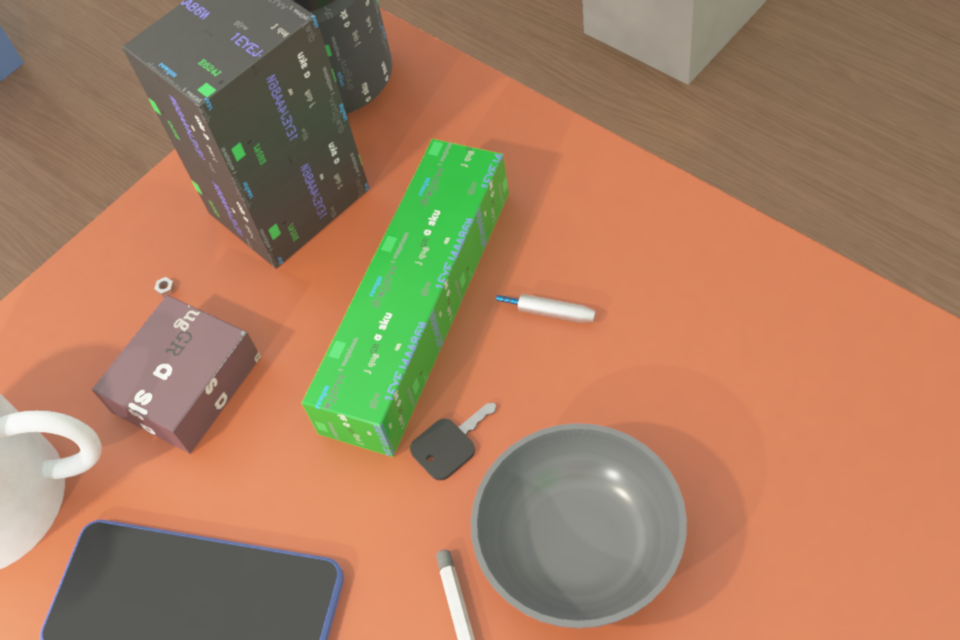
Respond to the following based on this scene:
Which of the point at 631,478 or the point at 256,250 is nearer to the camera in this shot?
the point at 631,478

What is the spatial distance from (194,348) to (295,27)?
17.7cm

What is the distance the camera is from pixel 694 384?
0.589 metres

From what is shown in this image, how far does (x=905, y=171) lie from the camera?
1675mm

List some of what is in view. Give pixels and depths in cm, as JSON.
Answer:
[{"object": "nut", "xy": [162, 284], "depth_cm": 66.0}, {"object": "key", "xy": [447, 444], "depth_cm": 58.4}]

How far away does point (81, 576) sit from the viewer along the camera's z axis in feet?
1.846

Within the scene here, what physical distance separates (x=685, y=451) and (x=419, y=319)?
15.2 centimetres

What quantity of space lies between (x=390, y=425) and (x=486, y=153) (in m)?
0.170

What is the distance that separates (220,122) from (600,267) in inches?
8.73

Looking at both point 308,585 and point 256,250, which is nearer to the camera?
point 308,585

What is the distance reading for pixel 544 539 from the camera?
1.805 ft

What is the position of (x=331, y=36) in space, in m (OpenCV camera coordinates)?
(-0.086, -0.165, 0.655)

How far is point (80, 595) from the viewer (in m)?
0.557

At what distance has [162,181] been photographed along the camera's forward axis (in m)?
0.705

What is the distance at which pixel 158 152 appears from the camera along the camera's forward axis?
73.37 inches

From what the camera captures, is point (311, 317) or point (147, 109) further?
point (147, 109)

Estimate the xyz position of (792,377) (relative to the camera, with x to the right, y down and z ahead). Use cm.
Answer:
(16.2, 3.0, 58.5)

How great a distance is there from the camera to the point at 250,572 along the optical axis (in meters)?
0.554
